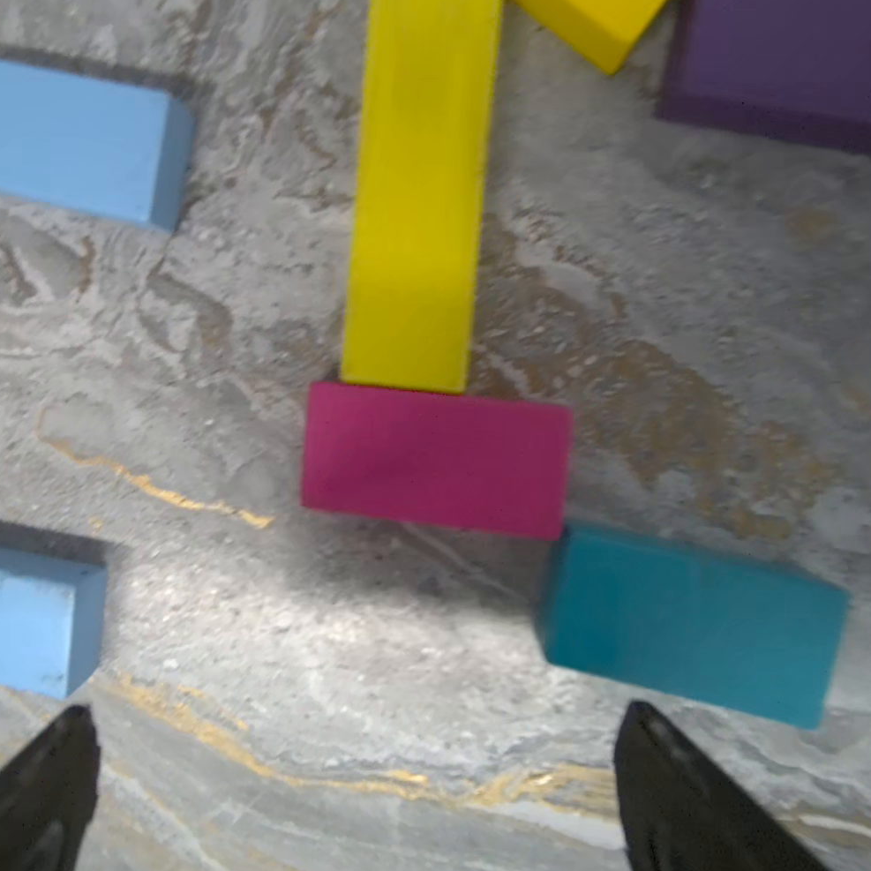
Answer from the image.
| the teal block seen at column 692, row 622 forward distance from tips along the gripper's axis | 3.5 cm |
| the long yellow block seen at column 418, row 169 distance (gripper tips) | 10.7 cm |
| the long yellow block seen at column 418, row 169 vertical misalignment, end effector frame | up by 7.2 cm |
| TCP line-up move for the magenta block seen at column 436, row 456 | right by 1.6 cm, up by 1.7 cm |
